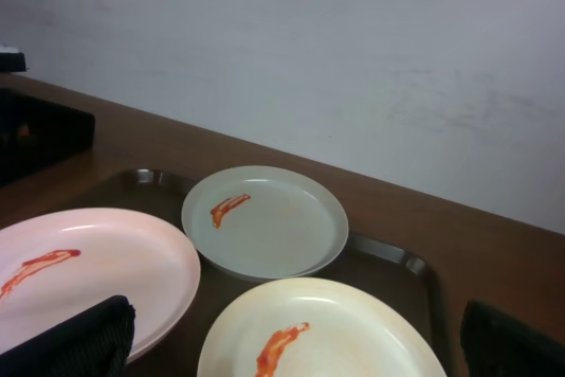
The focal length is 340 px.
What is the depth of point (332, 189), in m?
0.556
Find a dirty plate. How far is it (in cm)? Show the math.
Position in the image: (306, 328)
Edges: (211, 329), (414, 329)
Apparent span = 414 - 211 = 203 px
Physical span: about 17.0 cm
Distance from the camera = focal length * physical span / apparent span = 340 * 17.0 / 203 = 28.5 cm
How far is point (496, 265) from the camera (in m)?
0.461
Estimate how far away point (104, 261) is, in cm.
32.0
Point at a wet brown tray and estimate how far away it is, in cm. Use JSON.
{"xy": [375, 266], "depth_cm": 40.0}
